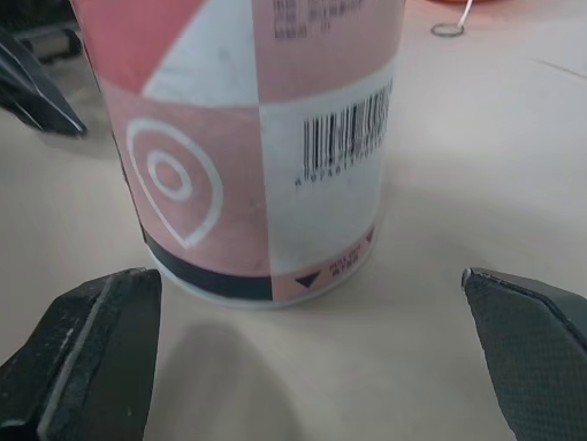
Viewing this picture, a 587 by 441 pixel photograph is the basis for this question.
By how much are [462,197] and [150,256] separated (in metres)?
0.10

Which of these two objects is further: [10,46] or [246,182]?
[10,46]

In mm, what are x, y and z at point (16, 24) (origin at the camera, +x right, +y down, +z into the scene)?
(-122, -86, 196)

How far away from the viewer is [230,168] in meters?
0.09

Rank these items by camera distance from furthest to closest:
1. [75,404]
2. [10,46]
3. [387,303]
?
[10,46]
[387,303]
[75,404]

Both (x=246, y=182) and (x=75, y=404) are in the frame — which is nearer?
(x=75, y=404)

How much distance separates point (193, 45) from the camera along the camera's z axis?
7.6 cm

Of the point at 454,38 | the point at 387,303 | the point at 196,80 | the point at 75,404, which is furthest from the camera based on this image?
the point at 454,38

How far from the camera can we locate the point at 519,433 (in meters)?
0.08

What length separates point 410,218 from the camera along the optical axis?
5.63 inches

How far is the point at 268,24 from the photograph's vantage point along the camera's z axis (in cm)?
7.4

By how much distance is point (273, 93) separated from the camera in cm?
8.2

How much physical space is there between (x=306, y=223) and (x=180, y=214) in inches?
1.14

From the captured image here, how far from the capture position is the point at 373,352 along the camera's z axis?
4.21 inches

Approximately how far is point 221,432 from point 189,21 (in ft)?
0.26

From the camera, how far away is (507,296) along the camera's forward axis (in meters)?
0.08

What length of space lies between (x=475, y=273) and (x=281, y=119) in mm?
51

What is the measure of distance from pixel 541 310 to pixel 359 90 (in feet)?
0.17

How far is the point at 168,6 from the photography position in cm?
7.3

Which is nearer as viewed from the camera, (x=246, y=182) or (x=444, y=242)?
(x=246, y=182)

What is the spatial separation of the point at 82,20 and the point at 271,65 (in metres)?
0.04

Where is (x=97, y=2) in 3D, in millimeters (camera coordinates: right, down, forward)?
(-34, -38, 78)

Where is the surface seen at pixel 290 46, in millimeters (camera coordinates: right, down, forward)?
(-1, -29, 77)
